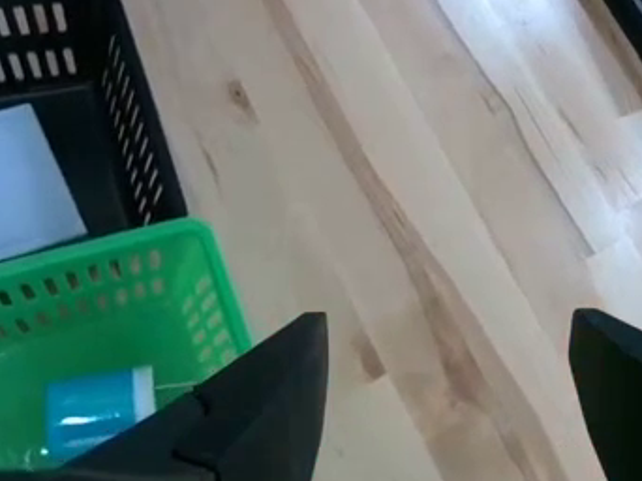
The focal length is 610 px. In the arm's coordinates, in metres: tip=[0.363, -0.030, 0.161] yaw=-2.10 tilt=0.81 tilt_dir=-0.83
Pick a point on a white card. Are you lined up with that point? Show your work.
White card: pixel (6, 179)
Where the gripper would land if it went straight down: (308, 436)
Gap right in the image ≈ -0.129 m
Gap up in the image ≈ 0.090 m
Image right, in the arm's axes = (cos(yaw), sin(yaw)) = (cos(-2.10), sin(-2.10)) = (-0.505, -0.863)
Image up, in the arm's axes = (-sin(yaw), cos(yaw)) = (0.863, -0.505)
Move = gap right * image right + gap up * image up = -0.129 * (-0.505, -0.863) + 0.090 * (0.863, -0.505) = (0.143, 0.066) m
New position = tip + move = (0.363, -0.030) + (0.143, 0.066) = (0.506, 0.036) m
Length of the move = sqrt(0.143^2 + 0.066^2) = 0.157 m
Lined up (within 0.02 m)? 0.157 >= 0.02, so no
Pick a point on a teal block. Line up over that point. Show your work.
Teal block: pixel (100, 404)
Where the gripper would land if it went straight down: (308, 436)
Gap right in the image ≈ -0.078 m
Gap up in the image ≈ 0.004 m
Image right, in the arm's axes = (cos(yaw), sin(yaw)) = (cos(-2.10), sin(-2.10)) = (-0.505, -0.863)
Image up, in the arm's axes = (-sin(yaw), cos(yaw)) = (0.863, -0.505)
Move = gap right * image right + gap up * image up = -0.078 * (-0.505, -0.863) + 0.004 * (0.863, -0.505) = (0.043, 0.065) m
New position = tip + move = (0.363, -0.030) + (0.043, 0.065) = (0.406, 0.035) m
Length of the move = sqrt(0.043^2 + 0.065^2) = 0.078 m
Already lined up (within 0.02 m)? 0.078 >= 0.02, so no
